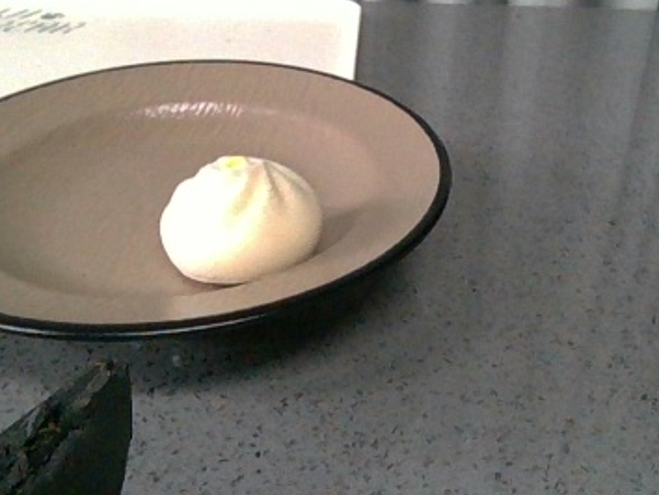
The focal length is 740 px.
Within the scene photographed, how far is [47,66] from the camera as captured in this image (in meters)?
0.54

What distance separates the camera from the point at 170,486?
226 mm

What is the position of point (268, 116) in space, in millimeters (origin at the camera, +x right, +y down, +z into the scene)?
(-30, -66, 372)

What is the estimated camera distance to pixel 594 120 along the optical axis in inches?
18.30

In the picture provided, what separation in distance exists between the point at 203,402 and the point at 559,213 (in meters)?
0.20

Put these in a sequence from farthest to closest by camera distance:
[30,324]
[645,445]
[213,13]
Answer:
[213,13], [645,445], [30,324]

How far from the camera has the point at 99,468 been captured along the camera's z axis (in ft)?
0.30

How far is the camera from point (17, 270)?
0.28 m

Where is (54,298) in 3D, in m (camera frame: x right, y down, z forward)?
(-0.086, 0.016, 0.235)

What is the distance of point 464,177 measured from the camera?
1.297 ft

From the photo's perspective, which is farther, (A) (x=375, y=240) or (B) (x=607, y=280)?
(B) (x=607, y=280)

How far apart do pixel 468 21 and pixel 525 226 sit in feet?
1.18

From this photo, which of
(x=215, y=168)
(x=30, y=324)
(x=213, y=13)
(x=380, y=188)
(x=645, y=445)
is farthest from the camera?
(x=213, y=13)

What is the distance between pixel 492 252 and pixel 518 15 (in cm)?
41.7

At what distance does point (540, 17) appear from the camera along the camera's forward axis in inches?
26.38

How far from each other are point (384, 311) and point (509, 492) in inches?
3.68

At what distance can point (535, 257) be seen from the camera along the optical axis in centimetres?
33.0

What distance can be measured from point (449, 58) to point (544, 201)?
9.16 inches

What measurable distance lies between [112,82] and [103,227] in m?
0.09

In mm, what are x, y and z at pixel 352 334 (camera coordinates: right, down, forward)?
(9, 33, 284)

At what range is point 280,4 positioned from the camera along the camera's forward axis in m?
0.65

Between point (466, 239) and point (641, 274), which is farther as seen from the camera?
point (466, 239)
